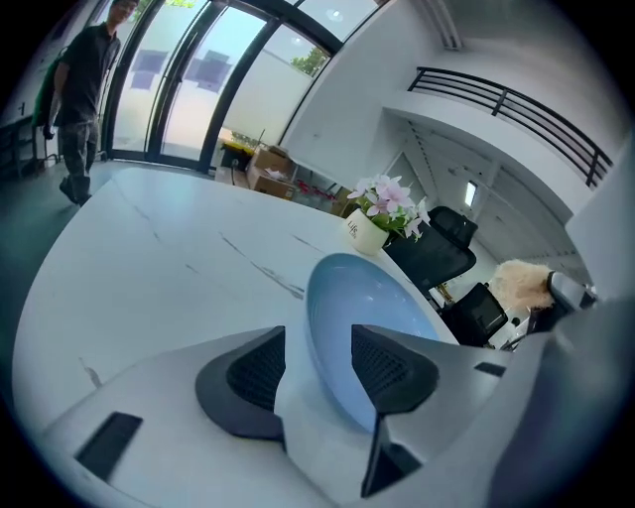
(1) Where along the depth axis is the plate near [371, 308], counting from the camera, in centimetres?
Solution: about 22.3 cm
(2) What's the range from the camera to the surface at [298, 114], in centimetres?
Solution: about 165.7 cm
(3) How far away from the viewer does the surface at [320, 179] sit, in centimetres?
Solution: about 212.5 cm
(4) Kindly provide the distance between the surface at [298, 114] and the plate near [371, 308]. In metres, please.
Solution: about 2.520 m
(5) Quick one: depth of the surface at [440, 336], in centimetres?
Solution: about 27.9 cm
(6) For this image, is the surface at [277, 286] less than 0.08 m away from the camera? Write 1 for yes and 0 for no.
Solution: 0
